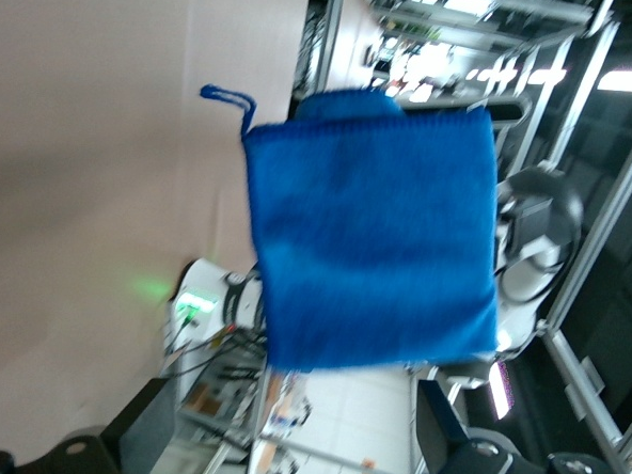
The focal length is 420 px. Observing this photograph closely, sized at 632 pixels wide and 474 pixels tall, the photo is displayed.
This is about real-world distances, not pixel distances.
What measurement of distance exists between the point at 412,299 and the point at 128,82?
1.855ft

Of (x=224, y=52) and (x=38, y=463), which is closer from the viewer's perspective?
(x=38, y=463)

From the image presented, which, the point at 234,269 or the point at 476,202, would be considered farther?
the point at 234,269

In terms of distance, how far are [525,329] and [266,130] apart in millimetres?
482

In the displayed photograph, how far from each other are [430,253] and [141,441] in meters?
0.169

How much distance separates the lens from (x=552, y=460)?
99 mm

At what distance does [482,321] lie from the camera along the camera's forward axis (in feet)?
0.780

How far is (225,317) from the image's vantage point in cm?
100.8

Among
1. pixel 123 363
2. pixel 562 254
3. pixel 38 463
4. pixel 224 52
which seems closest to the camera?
pixel 38 463

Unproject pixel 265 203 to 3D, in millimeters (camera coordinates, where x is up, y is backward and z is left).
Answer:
(18, -223, 27)

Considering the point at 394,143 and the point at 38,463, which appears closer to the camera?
the point at 38,463

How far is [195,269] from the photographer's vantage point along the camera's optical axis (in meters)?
1.018

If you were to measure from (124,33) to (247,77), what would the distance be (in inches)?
19.62

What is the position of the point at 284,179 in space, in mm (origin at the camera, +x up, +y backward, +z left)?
(30, -223, 17)

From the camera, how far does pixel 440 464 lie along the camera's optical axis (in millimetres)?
118

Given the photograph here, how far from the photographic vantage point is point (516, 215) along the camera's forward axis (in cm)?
42.1

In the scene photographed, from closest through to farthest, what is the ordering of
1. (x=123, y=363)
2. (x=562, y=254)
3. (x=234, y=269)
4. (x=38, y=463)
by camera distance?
(x=38, y=463), (x=562, y=254), (x=123, y=363), (x=234, y=269)

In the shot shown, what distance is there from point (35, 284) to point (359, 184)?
1.633 ft

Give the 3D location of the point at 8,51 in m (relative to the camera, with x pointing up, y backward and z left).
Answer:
(0.185, -0.421, 0.308)

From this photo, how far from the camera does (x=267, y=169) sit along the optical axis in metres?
0.221

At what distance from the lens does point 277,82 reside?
1314 mm

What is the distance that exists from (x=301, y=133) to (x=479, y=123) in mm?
99

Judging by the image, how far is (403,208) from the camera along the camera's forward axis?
22.8 cm
